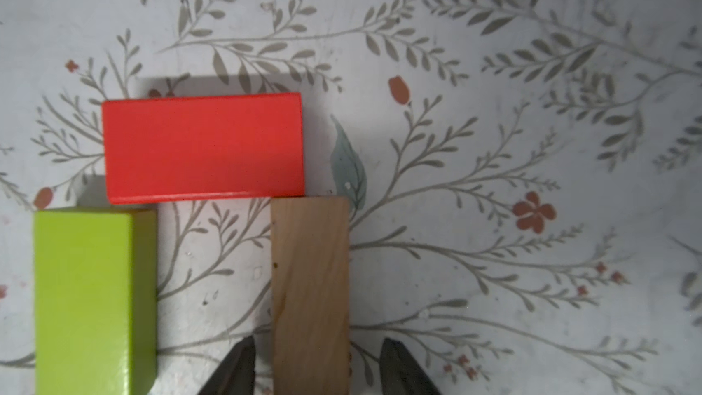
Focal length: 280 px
### Reading this photo left to right like a line of text, which comes first, the lime green block near (87, 311) or the tan wooden block near (311, 320)? Format: JSON
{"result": "the lime green block"}

### In a 1x2 grid whose cells are indexed by increasing x, which cell contains the red block near (203, 148), column 1 or column 0? Format: JSON
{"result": "column 0"}

### Scanning the image column by column from left to right, which do you reach first, the tan wooden block near (311, 320) or the red block near (203, 148)? Format: JSON
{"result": "the red block"}

### If fog creeps into the image from the top edge, which of the red block near (203, 148) or the tan wooden block near (311, 320) is swallowed first? Format: JSON
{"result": "the red block"}

### Rotate this image 180 degrees: would the tan wooden block near (311, 320) then appear higher than the red block near (203, 148)? Format: JSON
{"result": "yes"}

